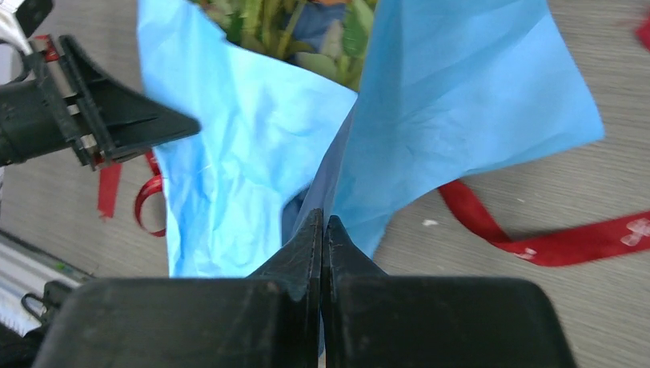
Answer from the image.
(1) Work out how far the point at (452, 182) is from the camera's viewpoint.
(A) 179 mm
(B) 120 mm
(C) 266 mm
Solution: C
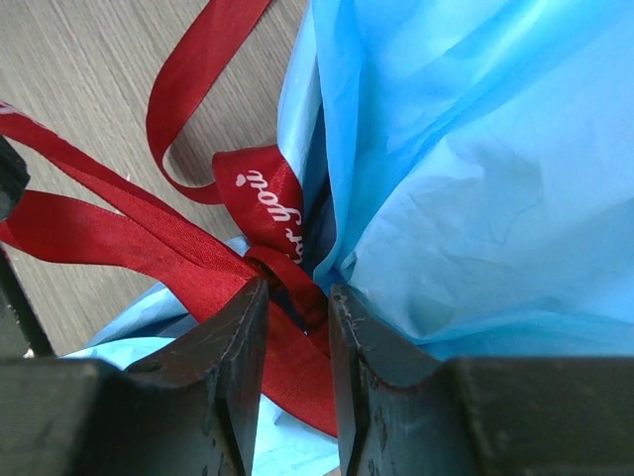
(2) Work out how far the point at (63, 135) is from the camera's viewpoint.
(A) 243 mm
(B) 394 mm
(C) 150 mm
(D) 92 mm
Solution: A
